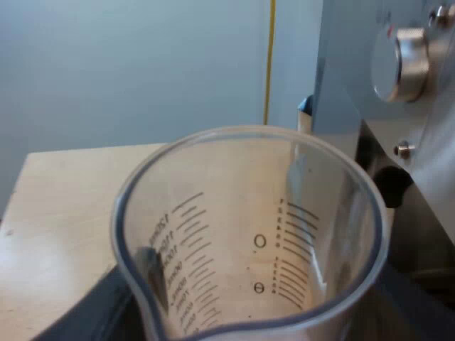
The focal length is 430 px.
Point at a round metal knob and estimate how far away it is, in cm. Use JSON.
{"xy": [400, 64], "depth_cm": 21.4}
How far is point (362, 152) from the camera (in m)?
0.314
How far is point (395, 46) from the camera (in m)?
0.217
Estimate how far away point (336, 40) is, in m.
0.341
